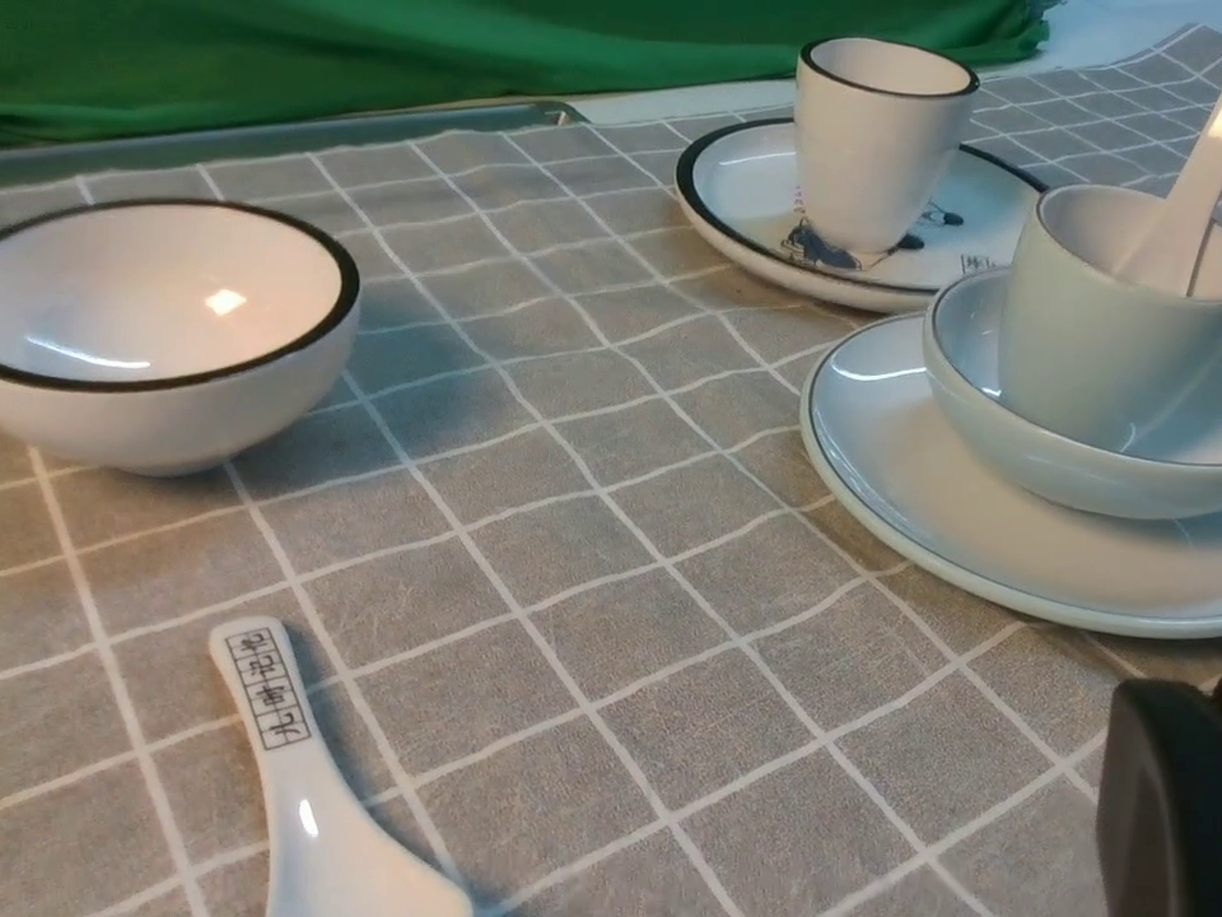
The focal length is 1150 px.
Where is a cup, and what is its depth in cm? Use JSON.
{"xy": [881, 93], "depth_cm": 46.1}
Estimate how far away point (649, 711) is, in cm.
30.1
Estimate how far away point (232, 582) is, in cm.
31.8
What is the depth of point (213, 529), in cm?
33.3
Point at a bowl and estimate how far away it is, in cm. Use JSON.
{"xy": [145, 320], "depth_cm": 36.7}
